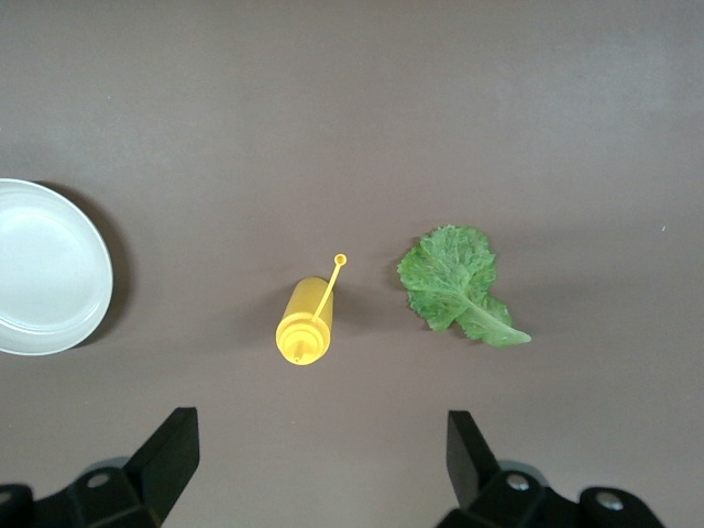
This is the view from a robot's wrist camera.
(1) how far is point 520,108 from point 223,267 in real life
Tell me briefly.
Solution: Roughly 15.0 inches in a straight line.
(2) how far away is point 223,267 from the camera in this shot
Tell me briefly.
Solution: Maybe 19.5 inches.
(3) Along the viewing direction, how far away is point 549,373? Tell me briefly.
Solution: It's roughly 21.3 inches from the lens.
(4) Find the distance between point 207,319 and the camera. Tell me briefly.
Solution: I'd say 20.0 inches.
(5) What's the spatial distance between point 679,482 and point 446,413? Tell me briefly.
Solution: Around 13.6 inches.
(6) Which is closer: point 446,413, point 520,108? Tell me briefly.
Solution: Point 520,108 is closer.
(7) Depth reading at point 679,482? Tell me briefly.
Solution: That's 22.8 inches.
